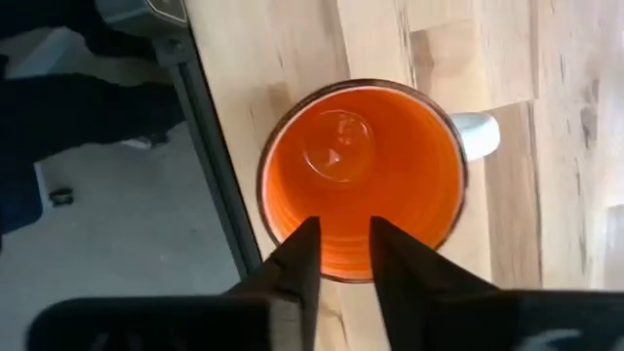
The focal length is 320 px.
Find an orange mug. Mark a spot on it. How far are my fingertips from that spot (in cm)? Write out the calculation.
Where the fingertips would meet: pixel (348, 230), depth: about 10.9 cm
Orange mug: pixel (363, 175), depth: about 22.3 cm
Forward = object depth - fingertip depth = 22.3 - 10.9 = 11.4 cm
Right of the fingertips: about 2.1 cm
Down from the fingertips: about -1.9 cm
Straight-line distance = sqrt(forward^2 + right^2 + down^2) = sqrt(11.4^2 + 2.1^2 + (-1.9)^2) = 11.7 cm
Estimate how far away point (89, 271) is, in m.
1.10
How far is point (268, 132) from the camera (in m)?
0.22
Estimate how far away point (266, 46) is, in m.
0.21
